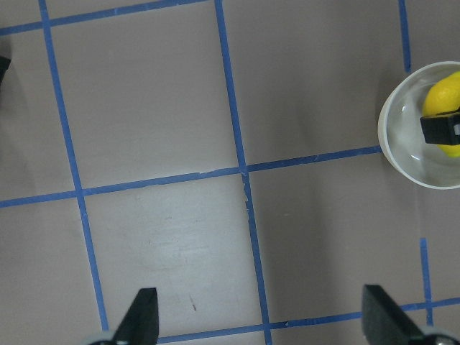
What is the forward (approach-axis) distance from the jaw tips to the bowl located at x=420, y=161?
approximately 32 cm
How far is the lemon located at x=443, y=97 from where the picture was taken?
approximately 39 cm
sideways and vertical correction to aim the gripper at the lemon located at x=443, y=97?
right 23 cm, up 12 cm
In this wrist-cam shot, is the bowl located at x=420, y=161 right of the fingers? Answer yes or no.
yes
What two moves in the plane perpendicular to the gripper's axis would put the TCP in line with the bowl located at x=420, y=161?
right 25 cm, up 4 cm
